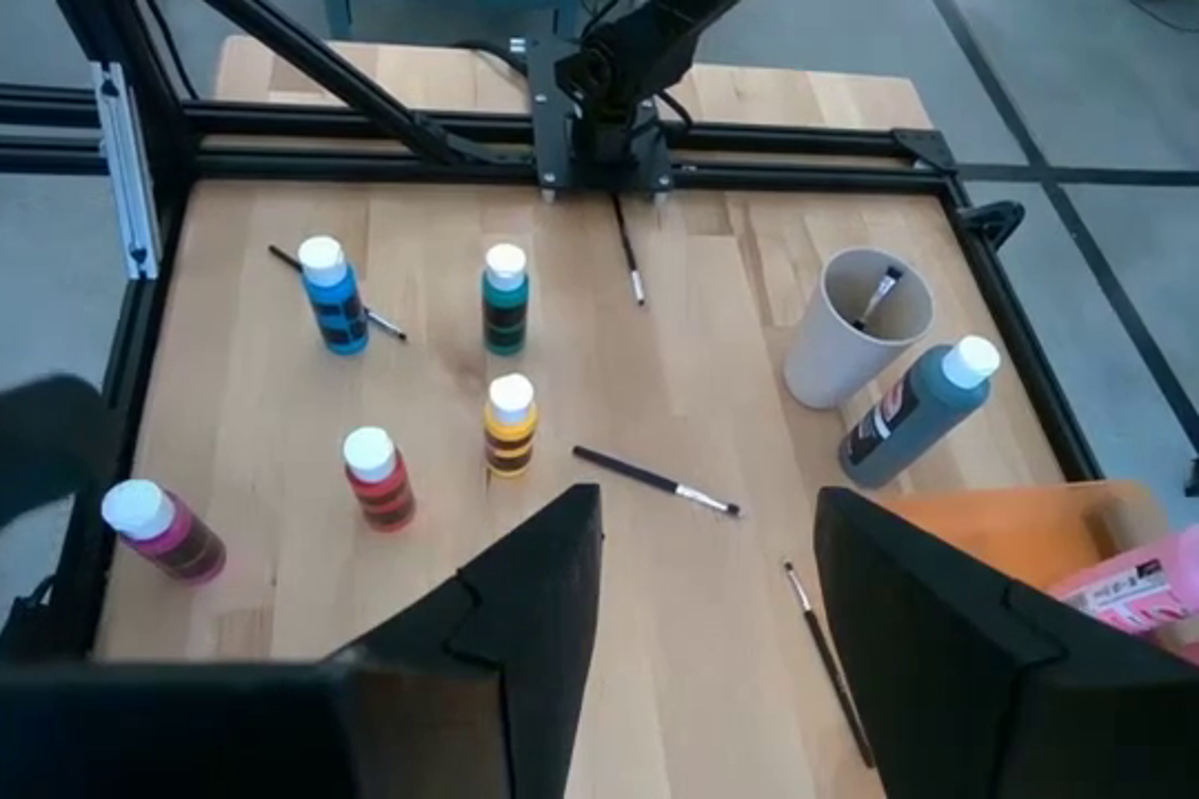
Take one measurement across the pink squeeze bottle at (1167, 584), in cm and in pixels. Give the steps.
Real size ≈ 4.7 cm
Edges: (1154, 541), (1178, 618)
Size in the image = sqrt((1178 - 1154)^2 + (618 - 541)^2) = 81 px
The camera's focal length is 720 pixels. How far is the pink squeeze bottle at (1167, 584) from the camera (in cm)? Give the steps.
Distance from the camera = focal length * real size / size in the image = 720 * 4.7 / 81 = 41.8 cm
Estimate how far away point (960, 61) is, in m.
2.455
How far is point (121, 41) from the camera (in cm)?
49.8
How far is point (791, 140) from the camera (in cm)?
74.5
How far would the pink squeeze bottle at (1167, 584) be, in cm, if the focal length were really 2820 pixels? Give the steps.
Distance from the camera = focal length * real size / size in the image = 2820 * 4.7 / 81 = 163.6 cm
